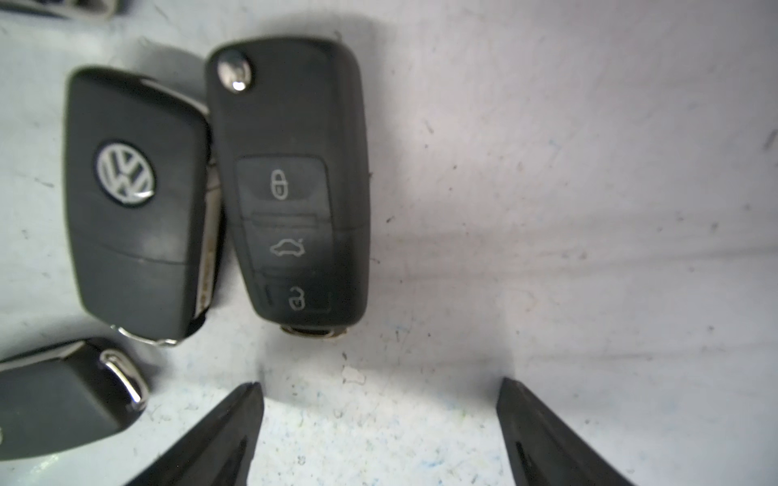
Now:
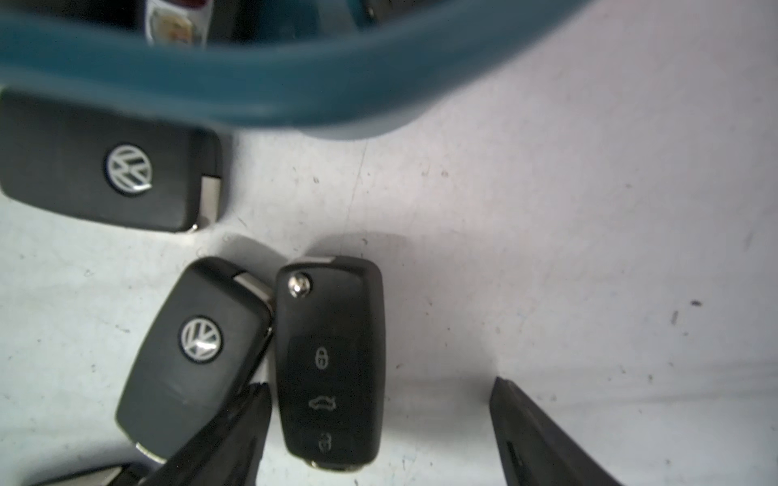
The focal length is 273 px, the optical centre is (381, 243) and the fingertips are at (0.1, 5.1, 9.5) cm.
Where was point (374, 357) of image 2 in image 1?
[350, 180]
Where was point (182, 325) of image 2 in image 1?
[94, 157]
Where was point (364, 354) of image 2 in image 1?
[335, 176]
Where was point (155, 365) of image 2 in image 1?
[81, 217]
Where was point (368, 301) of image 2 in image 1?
[338, 92]
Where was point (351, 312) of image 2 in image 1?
[315, 112]
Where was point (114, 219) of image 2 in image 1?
out of view
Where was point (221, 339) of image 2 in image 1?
[151, 169]
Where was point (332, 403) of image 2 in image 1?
[299, 247]
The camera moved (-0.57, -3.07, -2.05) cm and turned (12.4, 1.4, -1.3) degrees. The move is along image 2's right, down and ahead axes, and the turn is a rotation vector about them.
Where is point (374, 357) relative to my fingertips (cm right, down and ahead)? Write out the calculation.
Match in image 1: (350, 180)
Lens distortion: small, but non-square pixels can throw off triangulation
Estimated depth ≈ 8.0 cm
Right of the camera ≈ -0.2 cm
Down from the camera ≈ 3.1 cm
Offset = (right, down, depth) - fingertips = (-0.2, 3.1, 8.0) - (0.1, 5.1, 9.5) = (-0.3, -2.0, -1.5) cm
If I closed now, would that point be between the fingertips? no
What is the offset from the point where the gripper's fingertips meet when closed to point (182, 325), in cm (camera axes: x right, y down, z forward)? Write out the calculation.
Match in image 1: (94, 157)
Lens distortion: small
With the camera's turn undone = (94, 157) rotated by (-12.4, -1.4, 1.3) degrees = (95, 211)
Disparity in y = 211 - 325 = -114 px
Pixels from centre = 211 - 243 = -32 px
Depth = (focal length × move down - pixels from centre × move ahead) / disparity = (273 × (-3.07) - (-32) × (-2.05)) / (-114) = (-838.11 - 65.6) / (-114) = -903.71 / (-114) = 7.9 cm
Right of the camera ≈ -5.8 cm
Down from the camera ≈ 2.2 cm
Offset = (right, down, depth) - fingertips = (-5.8, 2.2, 7.9) - (0.1, 5.1, 9.5) = (-5.9, -2.9, -1.6) cm
If I closed now, would that point be between the fingertips? no
